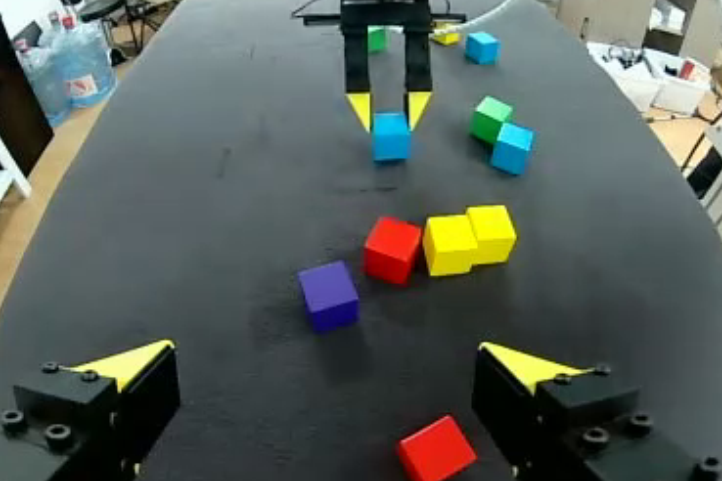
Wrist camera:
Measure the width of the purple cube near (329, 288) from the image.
1.2 inches
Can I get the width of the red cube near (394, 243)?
1.3 inches
